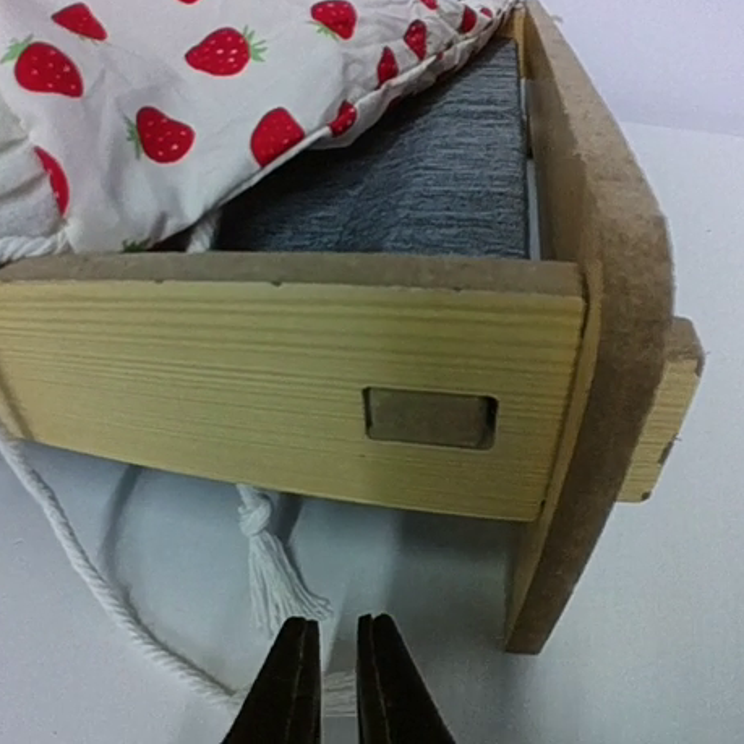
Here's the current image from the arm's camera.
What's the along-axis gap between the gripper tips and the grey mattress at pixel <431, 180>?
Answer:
8.8cm ahead.
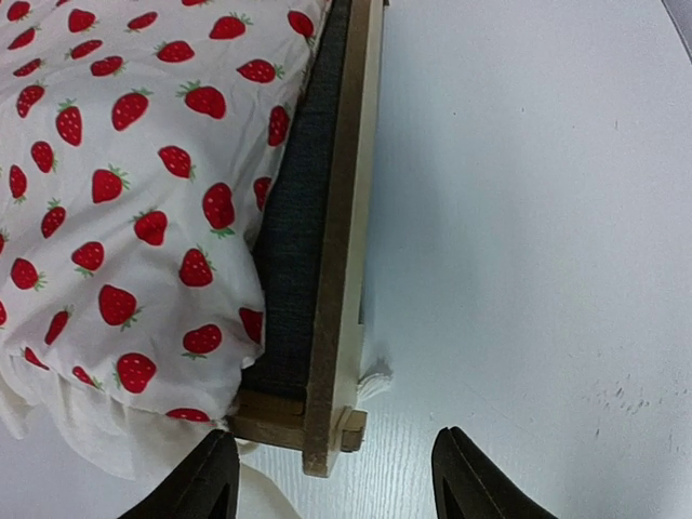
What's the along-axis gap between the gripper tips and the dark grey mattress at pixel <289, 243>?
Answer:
8.7cm ahead.
